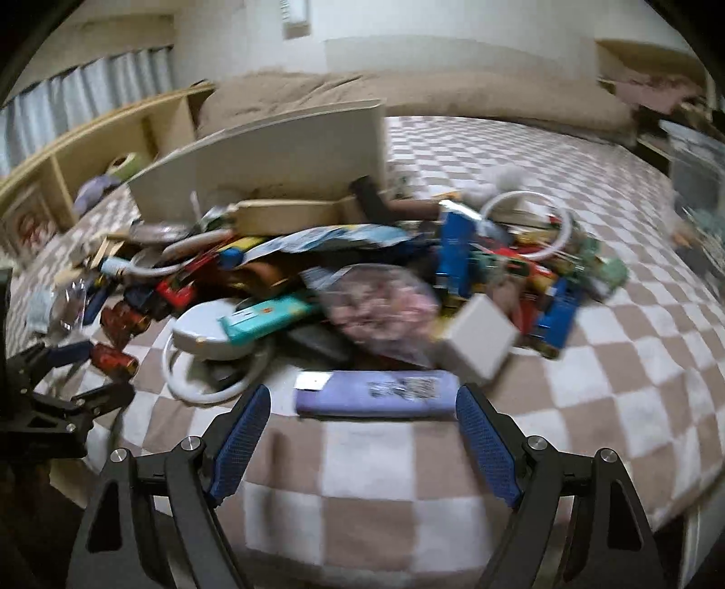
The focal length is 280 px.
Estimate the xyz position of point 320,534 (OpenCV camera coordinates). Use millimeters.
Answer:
(-18, 91, 86)

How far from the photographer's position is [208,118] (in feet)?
2.729

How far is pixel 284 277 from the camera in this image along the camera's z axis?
153 mm

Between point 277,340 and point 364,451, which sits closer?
point 364,451

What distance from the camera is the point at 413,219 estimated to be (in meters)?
0.193

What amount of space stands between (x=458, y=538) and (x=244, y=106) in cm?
127.3

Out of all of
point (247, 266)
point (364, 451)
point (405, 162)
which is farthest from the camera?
point (405, 162)

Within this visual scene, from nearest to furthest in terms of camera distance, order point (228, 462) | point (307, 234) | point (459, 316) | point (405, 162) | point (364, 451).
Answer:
point (228, 462)
point (364, 451)
point (459, 316)
point (307, 234)
point (405, 162)

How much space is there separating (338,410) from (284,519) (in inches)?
2.27

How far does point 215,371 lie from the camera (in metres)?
0.139

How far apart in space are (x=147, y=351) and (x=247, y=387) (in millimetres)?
107

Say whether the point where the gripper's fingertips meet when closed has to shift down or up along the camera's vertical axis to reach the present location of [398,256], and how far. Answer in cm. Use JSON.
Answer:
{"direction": "up", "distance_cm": 6.8}

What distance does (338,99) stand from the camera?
32.40 inches

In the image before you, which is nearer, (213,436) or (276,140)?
(213,436)

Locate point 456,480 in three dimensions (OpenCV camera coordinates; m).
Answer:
(0.038, 0.070, 0.097)

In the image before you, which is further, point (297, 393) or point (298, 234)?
point (298, 234)

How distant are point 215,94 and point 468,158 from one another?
113.3 centimetres

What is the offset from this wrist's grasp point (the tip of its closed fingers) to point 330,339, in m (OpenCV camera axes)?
(-0.020, -0.022, 0.018)

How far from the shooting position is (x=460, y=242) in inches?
6.73

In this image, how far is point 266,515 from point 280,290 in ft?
0.387

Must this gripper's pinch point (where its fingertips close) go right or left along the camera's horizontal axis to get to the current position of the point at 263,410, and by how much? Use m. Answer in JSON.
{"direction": "left", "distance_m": 0.043}

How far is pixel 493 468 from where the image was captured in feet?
0.225

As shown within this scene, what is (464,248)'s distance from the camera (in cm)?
16.9

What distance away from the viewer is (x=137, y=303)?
195 millimetres

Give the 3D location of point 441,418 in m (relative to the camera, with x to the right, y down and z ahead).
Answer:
(0.035, 0.050, 0.119)

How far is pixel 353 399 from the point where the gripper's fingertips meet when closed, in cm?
1.0

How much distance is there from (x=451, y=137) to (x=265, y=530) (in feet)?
2.451
